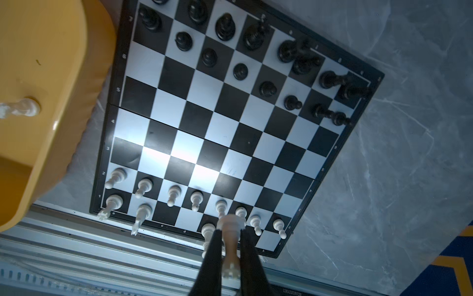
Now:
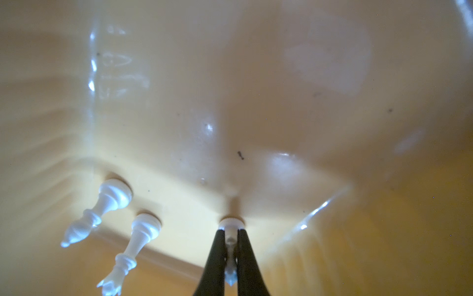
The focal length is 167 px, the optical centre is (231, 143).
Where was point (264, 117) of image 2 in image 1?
[44, 41]
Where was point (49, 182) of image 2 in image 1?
out of view
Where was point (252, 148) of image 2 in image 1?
[43, 58]
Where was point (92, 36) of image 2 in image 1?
out of view
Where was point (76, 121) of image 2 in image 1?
out of view
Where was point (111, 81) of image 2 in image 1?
out of view
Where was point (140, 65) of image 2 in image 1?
out of view
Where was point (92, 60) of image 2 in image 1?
out of view
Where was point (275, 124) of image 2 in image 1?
[51, 46]
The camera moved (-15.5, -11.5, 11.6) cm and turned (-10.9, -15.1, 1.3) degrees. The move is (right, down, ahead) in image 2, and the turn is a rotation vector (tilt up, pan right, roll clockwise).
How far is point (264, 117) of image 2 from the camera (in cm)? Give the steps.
In image 1: (44, 41)
Lens distortion: small, but non-square pixels can throw off triangulation
Depth ≈ 7.1 cm
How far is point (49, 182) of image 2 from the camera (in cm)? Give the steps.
In image 1: out of view, so can't triangulate
Depth ≈ 9.1 cm
